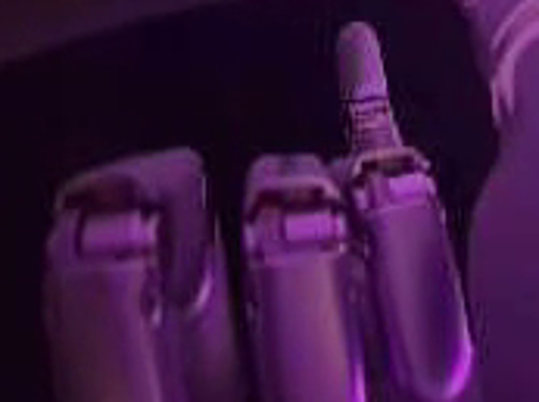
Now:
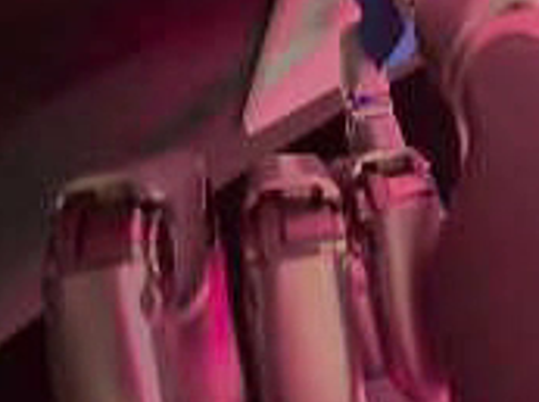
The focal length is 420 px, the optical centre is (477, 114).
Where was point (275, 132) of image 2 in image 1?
[11, 18]
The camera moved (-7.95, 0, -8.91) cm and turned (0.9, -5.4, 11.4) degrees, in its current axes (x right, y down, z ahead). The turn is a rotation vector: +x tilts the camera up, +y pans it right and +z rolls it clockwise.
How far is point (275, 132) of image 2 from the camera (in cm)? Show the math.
Match in image 1: (11, 18)
Lens distortion: too large to triangulate
Depth ≈ 22.0 cm
